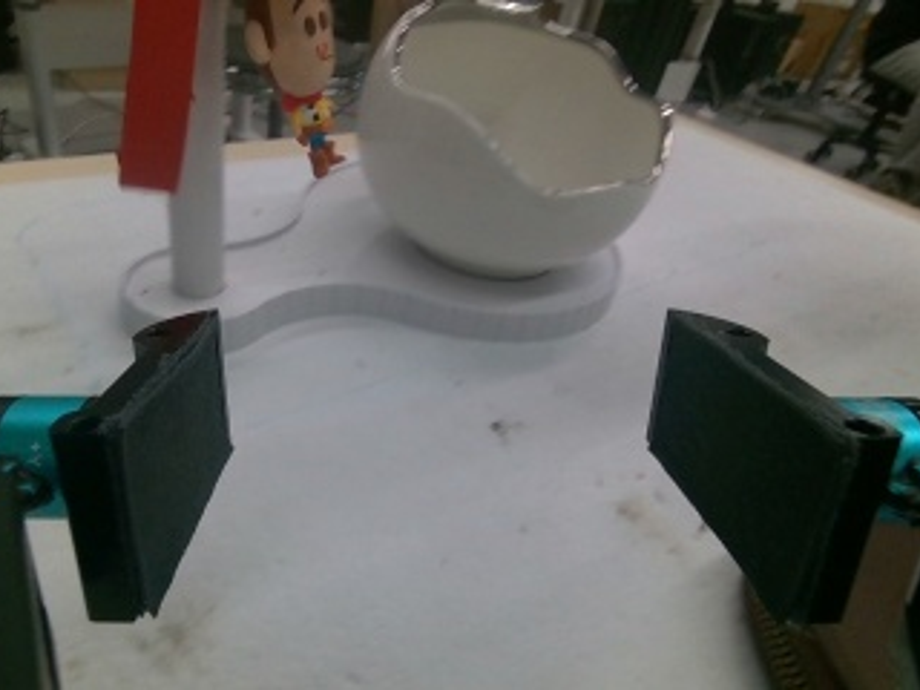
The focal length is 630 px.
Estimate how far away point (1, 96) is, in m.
1.937
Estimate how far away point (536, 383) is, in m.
0.254
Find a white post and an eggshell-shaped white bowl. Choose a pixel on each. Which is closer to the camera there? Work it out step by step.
White post: at (196, 202), depth ≈ 22.3 cm
Eggshell-shaped white bowl: at (513, 136), depth ≈ 32.9 cm
Comparison: 22.3 < 32.9
Closer to the camera: white post
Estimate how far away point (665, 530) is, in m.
0.203
